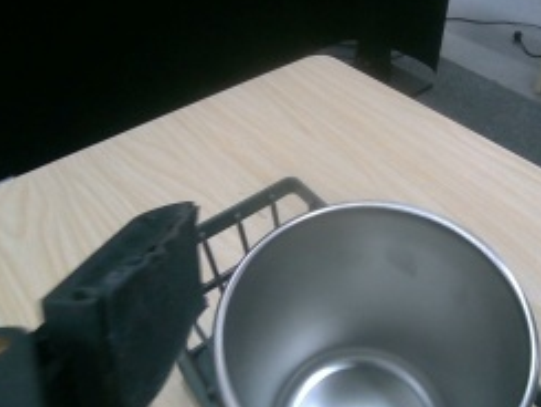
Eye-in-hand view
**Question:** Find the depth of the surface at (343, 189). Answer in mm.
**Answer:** 392 millimetres

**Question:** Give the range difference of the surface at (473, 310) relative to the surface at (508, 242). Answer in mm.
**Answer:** -177 millimetres

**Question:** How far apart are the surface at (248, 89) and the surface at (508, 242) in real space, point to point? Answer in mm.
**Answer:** 316 millimetres

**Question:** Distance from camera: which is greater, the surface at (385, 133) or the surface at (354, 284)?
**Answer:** the surface at (385, 133)

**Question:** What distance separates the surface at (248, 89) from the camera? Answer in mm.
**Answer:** 525 millimetres

